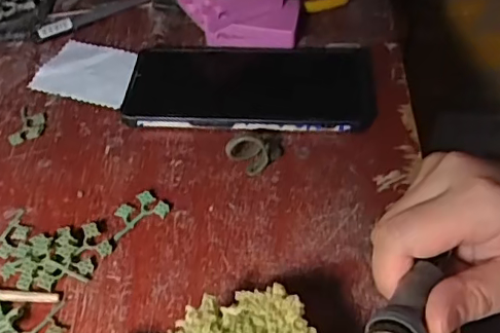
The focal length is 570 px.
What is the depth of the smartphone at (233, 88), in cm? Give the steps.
Opposite edges: (126, 90), (375, 88)
True span across the line of sight ≈ 17.8 cm
Span in pixels = √((375 - 126)² + (90 - 88)²) = 249 px
Depth = focal length × true span / span in pixels = 570 × 17.8 / 249 = 40.7 cm
